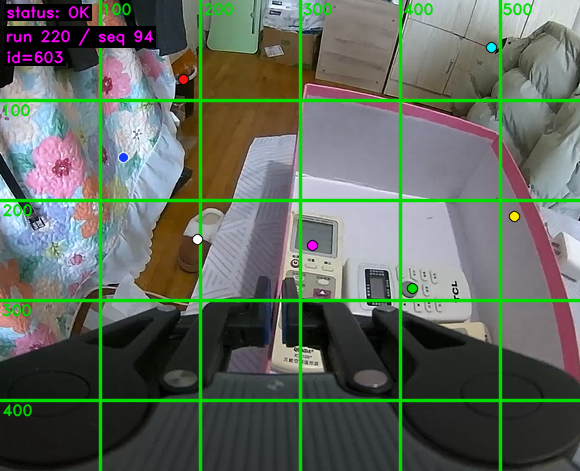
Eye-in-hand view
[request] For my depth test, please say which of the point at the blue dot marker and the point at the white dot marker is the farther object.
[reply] point at the white dot marker
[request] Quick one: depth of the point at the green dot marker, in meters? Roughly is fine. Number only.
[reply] 0.26
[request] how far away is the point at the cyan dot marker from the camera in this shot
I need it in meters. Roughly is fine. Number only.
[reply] 1.43
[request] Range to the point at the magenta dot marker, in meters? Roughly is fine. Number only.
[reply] 0.27
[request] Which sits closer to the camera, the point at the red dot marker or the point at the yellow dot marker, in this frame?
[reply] point at the yellow dot marker
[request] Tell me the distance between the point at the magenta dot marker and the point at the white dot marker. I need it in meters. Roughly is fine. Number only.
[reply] 0.90
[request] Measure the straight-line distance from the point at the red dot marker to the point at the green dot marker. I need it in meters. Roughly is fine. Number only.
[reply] 1.43
